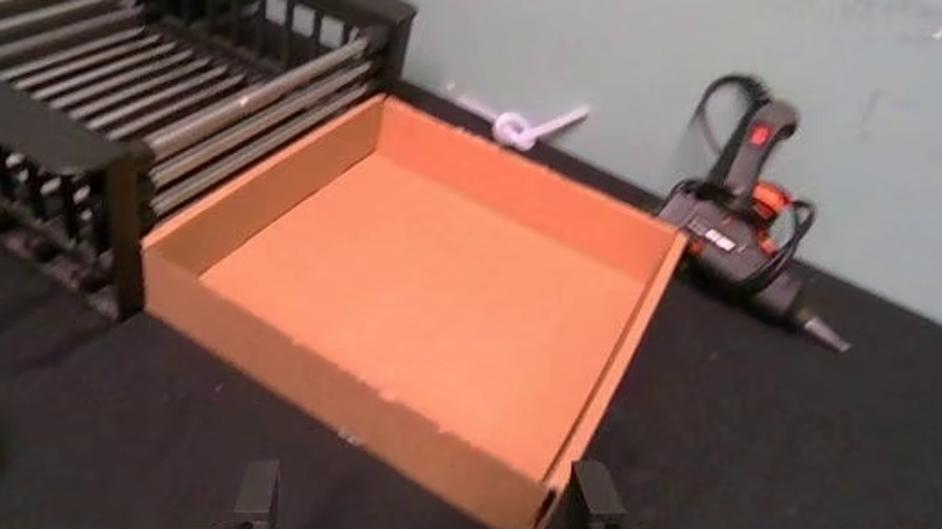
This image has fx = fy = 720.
[request] What's the brown box's width?
[reply] 0.198 m, roughly.
[request] Compute the depth of the brown box in camera coordinates.
[reply] Somewhere near 0.368 m.
